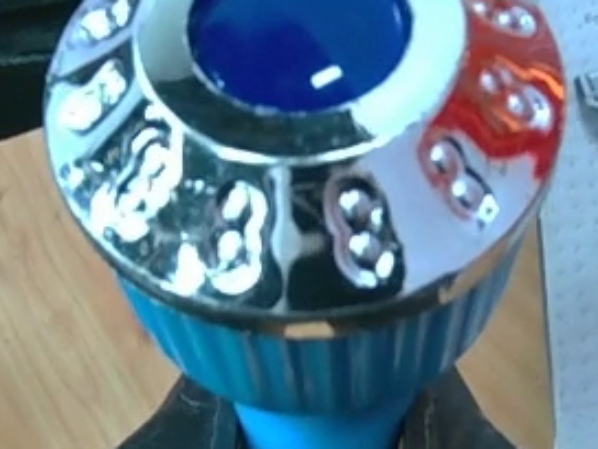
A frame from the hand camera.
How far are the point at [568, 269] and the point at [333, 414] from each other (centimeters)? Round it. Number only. 21
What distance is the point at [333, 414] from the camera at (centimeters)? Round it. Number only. 8
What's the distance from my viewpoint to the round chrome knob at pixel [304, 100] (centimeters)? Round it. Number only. 7
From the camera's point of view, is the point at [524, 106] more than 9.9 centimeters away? No
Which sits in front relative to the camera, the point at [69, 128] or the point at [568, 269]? point at [69, 128]
